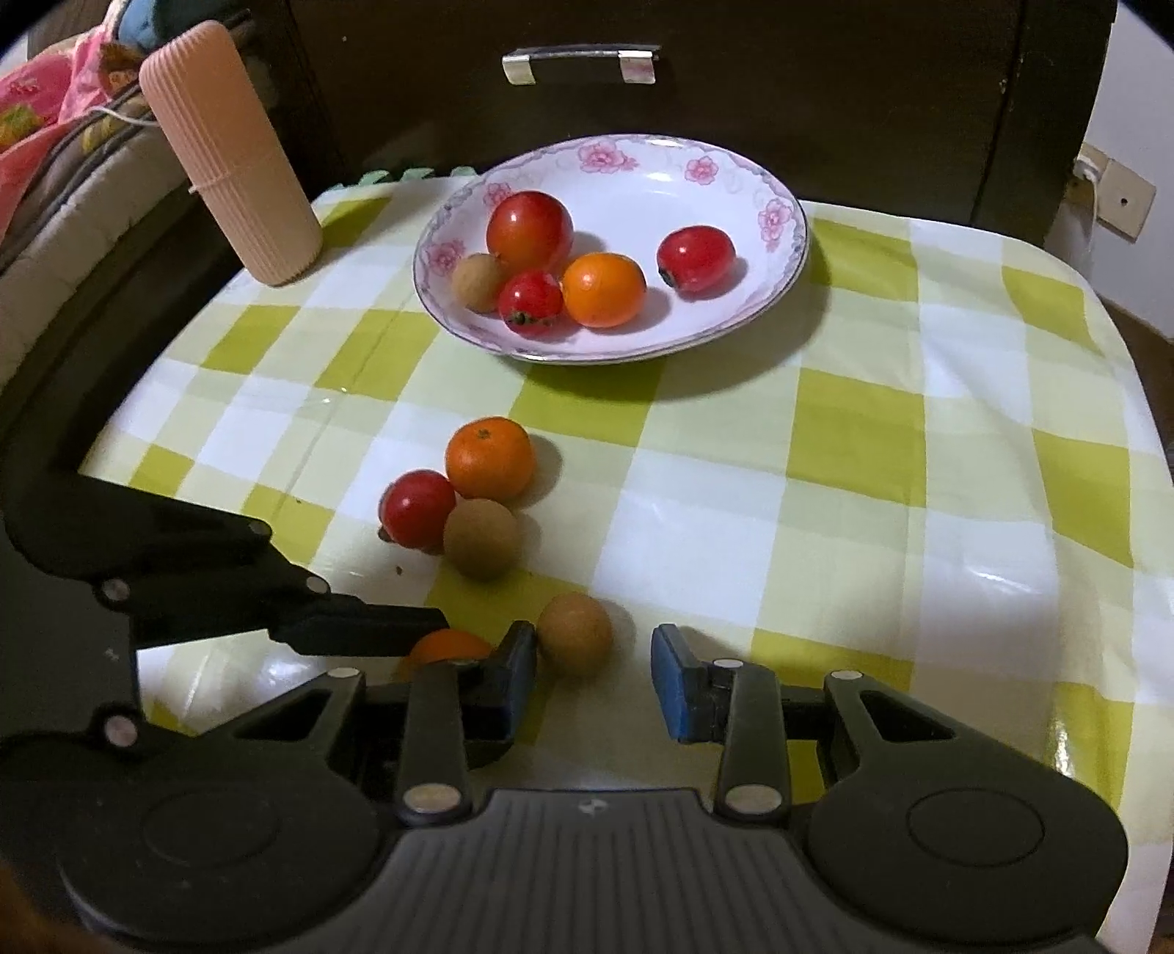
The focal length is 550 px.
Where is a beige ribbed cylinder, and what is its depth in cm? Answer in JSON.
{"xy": [213, 140], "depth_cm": 19.6}
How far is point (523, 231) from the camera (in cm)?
22.6
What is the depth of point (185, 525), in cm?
12.9
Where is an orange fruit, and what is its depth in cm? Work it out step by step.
Location: (491, 461)
Edge pixels: (445, 459), (535, 459)
Size in pixels = 535 − 445 = 90 px
True size ≈ 3.3 cm
Distance = focal length × true size ÷ size in pixels = 550 × 3.3 ÷ 90 = 20.2 cm
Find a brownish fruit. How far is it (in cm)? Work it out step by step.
Location: (572, 624)
Edge pixels: (568, 593), (582, 676)
Size in pixels = √((582 − 568)² + (676 − 593)²) = 84 px
True size ≈ 2.6 cm
Distance = focal length × true size ÷ size in pixels = 550 × 2.6 ÷ 84 = 17.0 cm
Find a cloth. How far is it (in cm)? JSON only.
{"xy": [910, 478], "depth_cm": 18.5}
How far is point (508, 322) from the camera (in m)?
0.219
